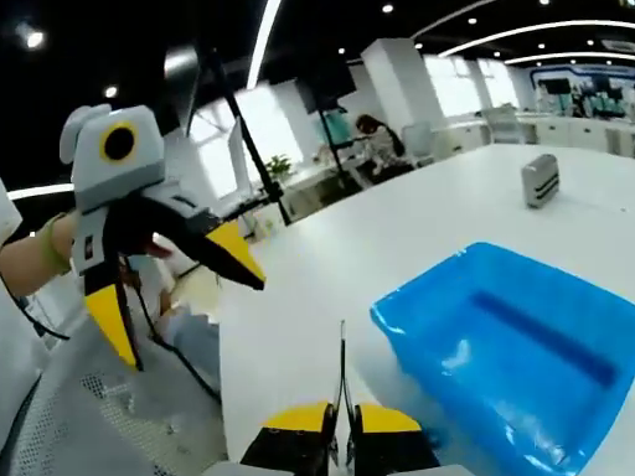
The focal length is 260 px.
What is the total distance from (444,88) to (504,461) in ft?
18.799

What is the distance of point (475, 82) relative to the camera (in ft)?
14.054

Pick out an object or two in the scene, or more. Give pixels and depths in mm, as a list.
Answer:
- blue container (523,356): 126 mm

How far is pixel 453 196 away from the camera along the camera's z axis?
0.471 meters

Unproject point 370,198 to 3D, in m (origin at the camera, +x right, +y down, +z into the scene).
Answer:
(0.136, -0.105, 0.677)

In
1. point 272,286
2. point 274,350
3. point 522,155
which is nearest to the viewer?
point 274,350

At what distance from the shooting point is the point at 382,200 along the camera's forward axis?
62.1 centimetres

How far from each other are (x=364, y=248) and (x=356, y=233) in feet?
0.243

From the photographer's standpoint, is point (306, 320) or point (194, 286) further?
point (194, 286)

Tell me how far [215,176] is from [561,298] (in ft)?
14.566

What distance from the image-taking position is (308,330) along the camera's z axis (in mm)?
268

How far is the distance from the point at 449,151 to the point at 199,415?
3.893 meters

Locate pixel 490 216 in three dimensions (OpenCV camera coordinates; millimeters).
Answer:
(262, -43, 339)

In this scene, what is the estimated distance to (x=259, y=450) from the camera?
0.184ft

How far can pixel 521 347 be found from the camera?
0.133 metres

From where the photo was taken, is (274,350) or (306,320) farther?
(306,320)

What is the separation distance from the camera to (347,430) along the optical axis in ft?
0.463

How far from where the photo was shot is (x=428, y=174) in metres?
0.717
